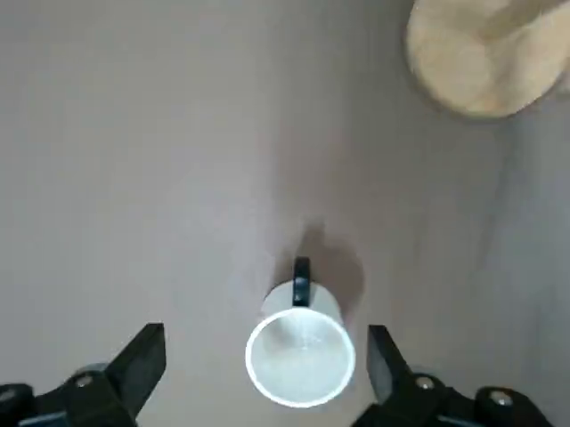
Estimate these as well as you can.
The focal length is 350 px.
gap fingertips the white mug near [301, 354]: 8.6 inches
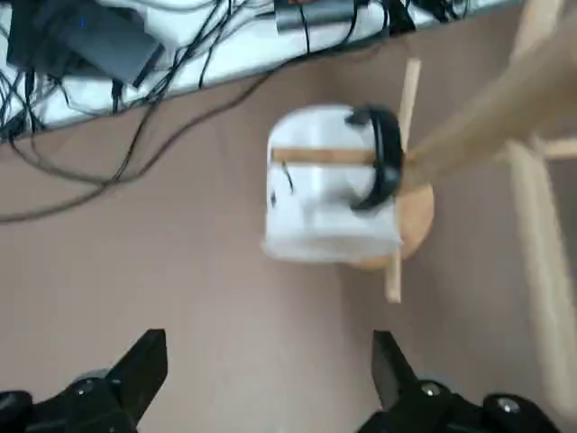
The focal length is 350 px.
gap fingertips the wooden mug stand near [416, 216]: 11.5 inches
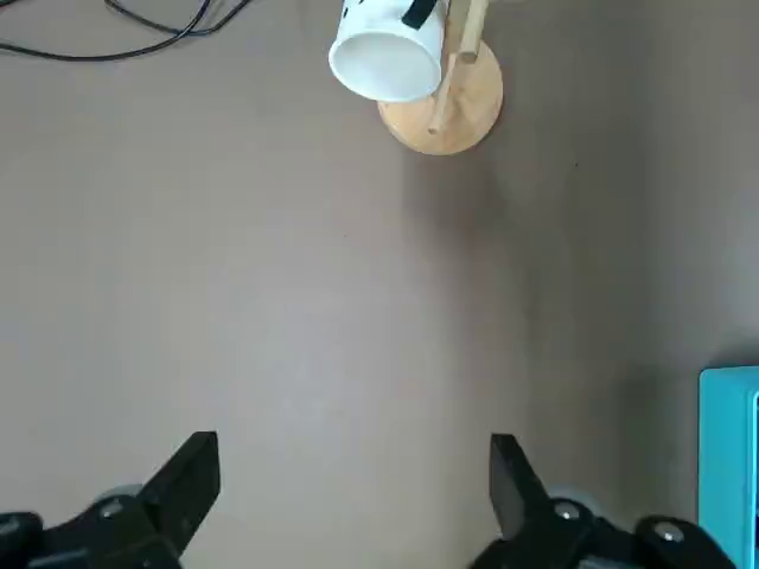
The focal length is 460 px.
gap fingertips the white mug near [386, 49]: 12.3 inches
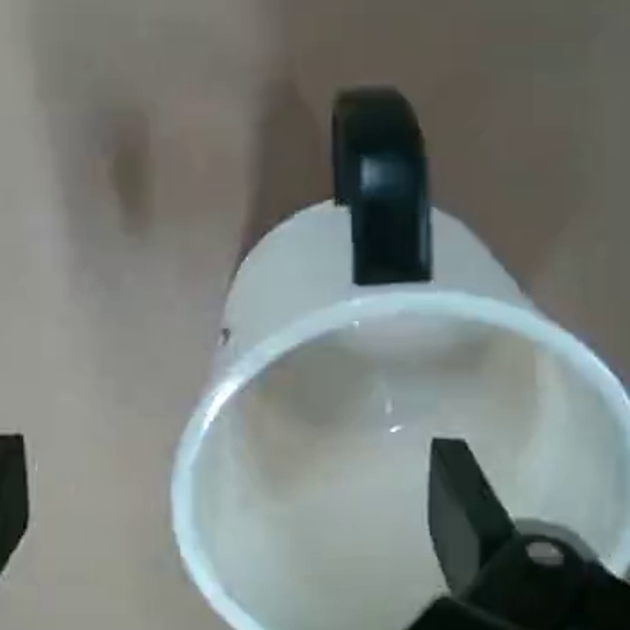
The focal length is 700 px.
gap fingertips the white mug near [409, 447]: 3.1 inches
